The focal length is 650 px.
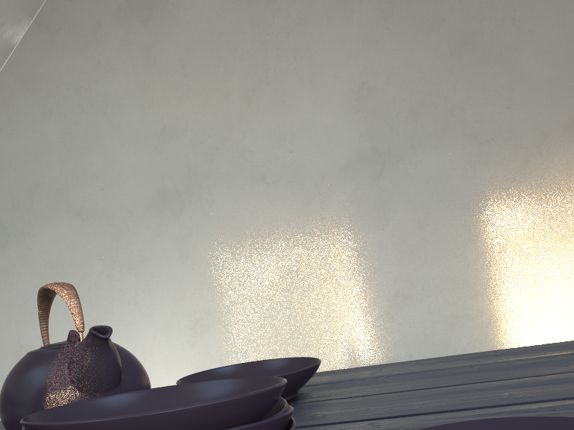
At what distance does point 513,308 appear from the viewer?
400 centimetres

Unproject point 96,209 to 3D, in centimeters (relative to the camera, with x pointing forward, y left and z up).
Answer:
(436, 129, 4)

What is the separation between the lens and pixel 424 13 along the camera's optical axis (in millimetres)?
4212

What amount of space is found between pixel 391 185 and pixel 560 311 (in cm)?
123

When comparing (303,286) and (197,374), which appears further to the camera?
(303,286)

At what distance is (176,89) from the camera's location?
4361mm

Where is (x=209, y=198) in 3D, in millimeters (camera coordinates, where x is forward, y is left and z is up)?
(4278, 504, 107)

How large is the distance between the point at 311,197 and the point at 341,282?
0.56m

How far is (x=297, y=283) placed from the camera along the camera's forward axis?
416cm

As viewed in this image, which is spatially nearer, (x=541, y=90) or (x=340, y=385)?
(x=340, y=385)

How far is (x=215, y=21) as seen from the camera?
14.3 feet

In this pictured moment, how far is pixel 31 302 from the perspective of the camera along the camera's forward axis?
172 inches

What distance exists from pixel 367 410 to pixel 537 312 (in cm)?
346

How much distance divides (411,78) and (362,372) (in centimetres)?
330

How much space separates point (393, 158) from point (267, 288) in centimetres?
113

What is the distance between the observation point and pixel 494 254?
13.3ft

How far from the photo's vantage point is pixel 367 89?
13.8 feet

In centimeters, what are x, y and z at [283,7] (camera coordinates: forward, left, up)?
(432, 2, 130)

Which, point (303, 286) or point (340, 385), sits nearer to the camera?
point (340, 385)

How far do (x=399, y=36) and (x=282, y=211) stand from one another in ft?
4.18

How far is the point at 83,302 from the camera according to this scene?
433 cm
